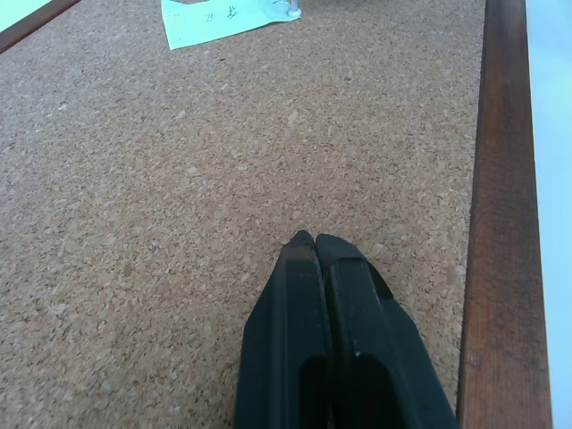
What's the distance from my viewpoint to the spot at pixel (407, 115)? 13.9 centimetres
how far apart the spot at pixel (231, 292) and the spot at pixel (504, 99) 12.9 centimetres
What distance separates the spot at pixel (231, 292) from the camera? 10.1 centimetres
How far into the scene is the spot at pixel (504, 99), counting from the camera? 13.9 centimetres
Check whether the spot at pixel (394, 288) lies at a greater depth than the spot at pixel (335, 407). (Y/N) Y
